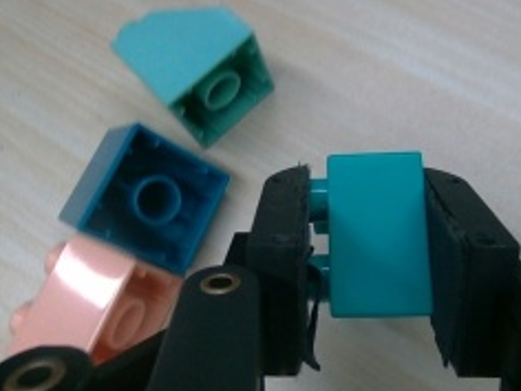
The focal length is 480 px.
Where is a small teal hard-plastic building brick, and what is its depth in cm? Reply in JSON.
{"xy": [186, 47], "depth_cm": 13.4}
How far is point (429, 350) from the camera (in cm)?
13.0
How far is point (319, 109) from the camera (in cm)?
15.8
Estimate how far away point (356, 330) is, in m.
0.133
